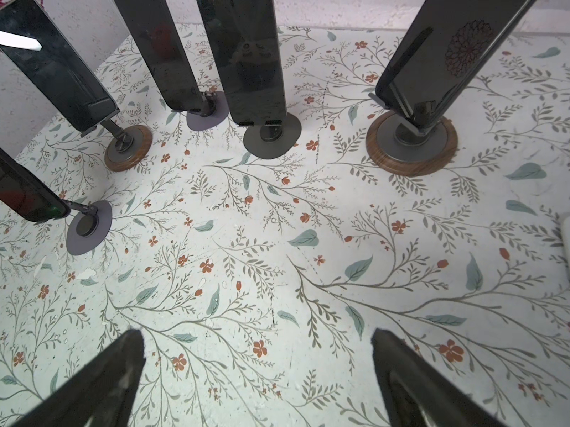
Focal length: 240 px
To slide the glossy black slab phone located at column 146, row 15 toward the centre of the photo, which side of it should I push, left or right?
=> Left.
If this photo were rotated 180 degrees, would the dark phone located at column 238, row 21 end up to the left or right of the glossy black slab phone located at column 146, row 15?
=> Left.
